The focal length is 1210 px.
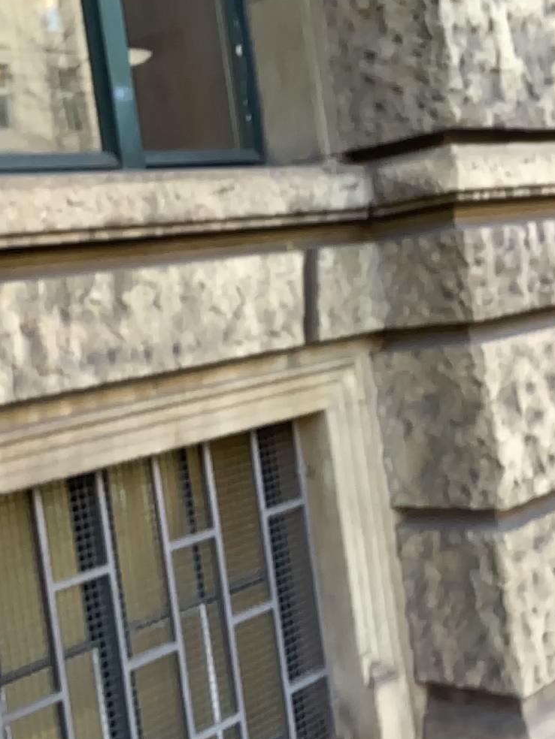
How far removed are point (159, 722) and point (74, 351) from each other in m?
1.00

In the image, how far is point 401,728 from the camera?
3351mm

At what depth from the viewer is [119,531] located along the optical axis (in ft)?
9.57

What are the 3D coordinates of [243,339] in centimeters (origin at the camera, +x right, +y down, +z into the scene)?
(-9, -7, 302)

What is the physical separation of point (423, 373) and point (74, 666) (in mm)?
1230

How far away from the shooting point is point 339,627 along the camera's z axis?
3.41 m

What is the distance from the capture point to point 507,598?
10.8 ft

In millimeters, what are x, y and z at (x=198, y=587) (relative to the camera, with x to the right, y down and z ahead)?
(-203, 558, 3127)

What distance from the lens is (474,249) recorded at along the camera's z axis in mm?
3284

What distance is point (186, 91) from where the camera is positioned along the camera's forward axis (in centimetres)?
457

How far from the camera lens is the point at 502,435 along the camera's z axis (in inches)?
130

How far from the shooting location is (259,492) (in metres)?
3.27

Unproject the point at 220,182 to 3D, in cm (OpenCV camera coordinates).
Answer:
(-14, -46, 293)

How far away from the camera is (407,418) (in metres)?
3.40
